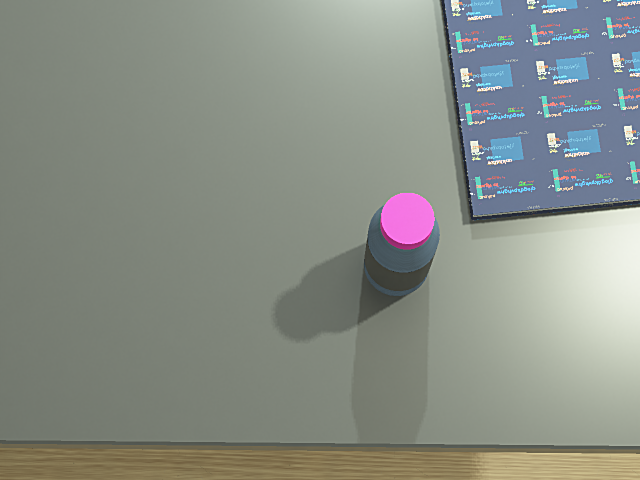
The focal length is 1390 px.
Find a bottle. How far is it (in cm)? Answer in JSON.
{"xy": [401, 244], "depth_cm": 78.3}
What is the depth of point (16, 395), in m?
0.870
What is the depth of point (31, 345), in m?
0.878
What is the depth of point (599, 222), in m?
0.900
